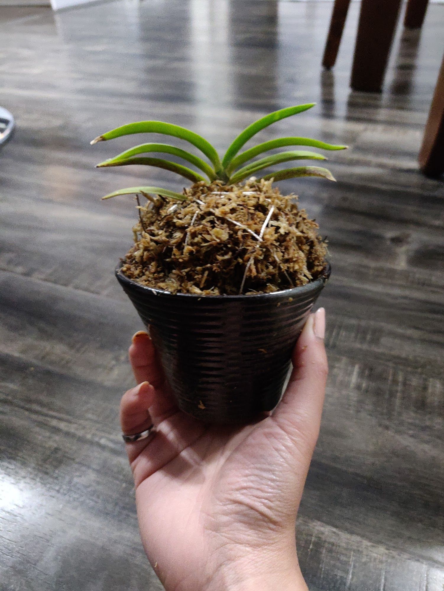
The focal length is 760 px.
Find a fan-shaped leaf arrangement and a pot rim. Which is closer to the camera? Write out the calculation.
Fan-shaped leaf arrangement: at (217, 166), depth ≈ 35.7 cm
Pot rim: at (230, 298), depth ≈ 31.6 cm
Comparison: 31.6 < 35.7
Closer: pot rim
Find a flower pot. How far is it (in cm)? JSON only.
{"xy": [224, 345], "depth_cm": 33.8}
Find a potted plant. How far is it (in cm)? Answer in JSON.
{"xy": [224, 266], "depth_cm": 32.2}
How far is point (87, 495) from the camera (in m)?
0.43
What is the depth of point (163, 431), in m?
0.40
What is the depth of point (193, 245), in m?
0.32
